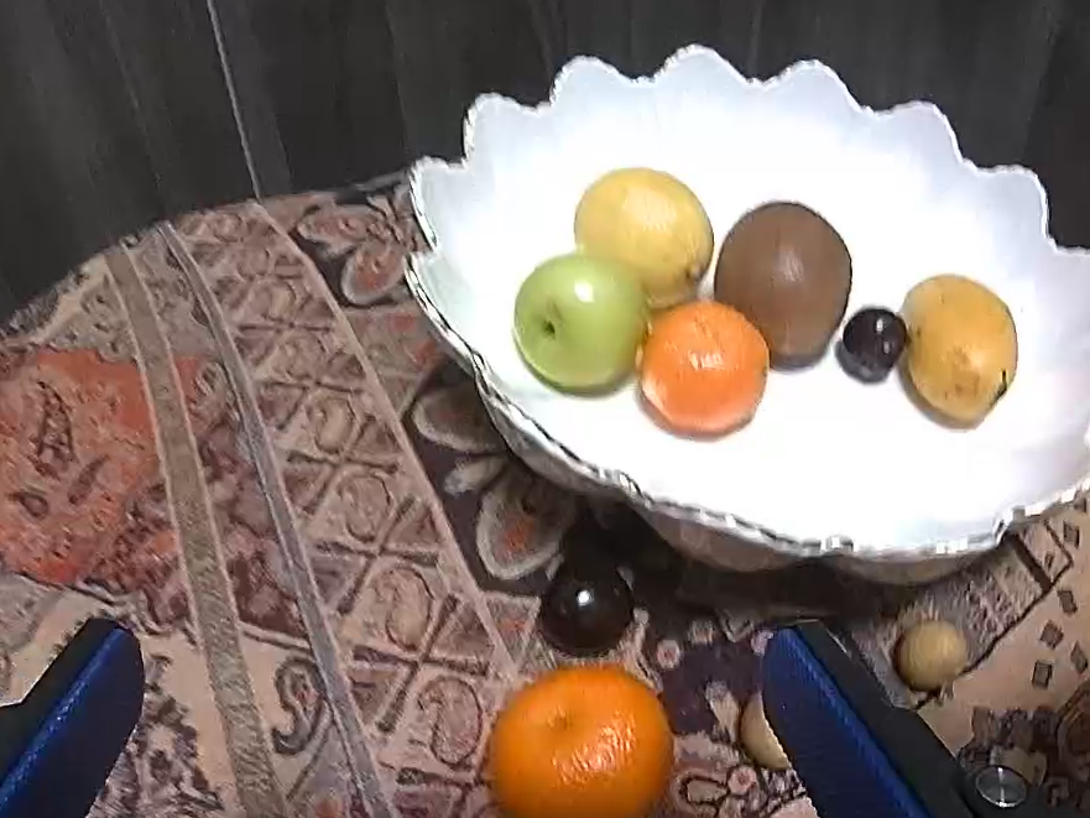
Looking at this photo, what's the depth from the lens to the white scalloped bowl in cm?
approximately 24.6 centimeters
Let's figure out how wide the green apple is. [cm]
approximately 4.6 centimeters
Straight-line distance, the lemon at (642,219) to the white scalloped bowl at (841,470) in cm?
approximately 11.8 centimeters
